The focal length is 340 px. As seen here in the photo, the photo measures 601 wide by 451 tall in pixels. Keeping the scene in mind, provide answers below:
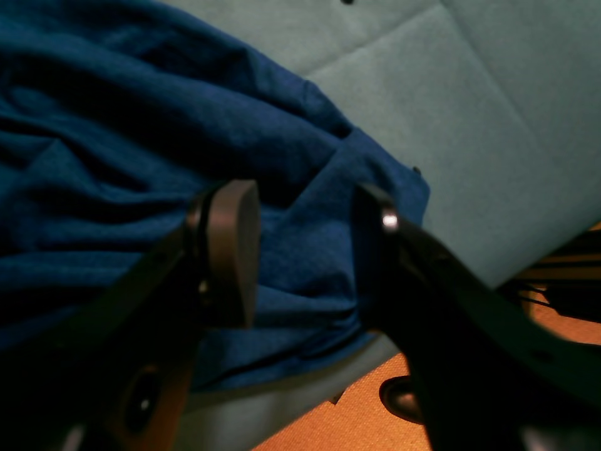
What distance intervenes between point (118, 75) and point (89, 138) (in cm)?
3.6

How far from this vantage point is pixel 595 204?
0.21 metres

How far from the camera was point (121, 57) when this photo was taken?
0.557ft

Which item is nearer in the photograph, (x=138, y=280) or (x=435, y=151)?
(x=138, y=280)

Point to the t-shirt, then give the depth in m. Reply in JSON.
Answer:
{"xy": [57, 156], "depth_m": 0.162}

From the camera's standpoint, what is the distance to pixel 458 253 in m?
0.20

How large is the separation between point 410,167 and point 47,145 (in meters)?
0.19

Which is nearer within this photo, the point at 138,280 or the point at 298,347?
the point at 138,280

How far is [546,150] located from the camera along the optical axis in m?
0.22

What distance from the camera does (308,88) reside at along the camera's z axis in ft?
0.58

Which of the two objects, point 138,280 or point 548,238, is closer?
point 138,280

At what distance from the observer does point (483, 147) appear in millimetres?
212

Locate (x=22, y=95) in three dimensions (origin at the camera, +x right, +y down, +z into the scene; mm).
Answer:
(-146, -68, 180)

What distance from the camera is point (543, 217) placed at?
209 millimetres

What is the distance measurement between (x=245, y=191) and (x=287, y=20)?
17.1 cm

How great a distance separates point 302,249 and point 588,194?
19.0 centimetres

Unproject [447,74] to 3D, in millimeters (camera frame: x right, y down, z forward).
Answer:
(94, -97, 219)

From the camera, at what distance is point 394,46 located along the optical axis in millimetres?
218
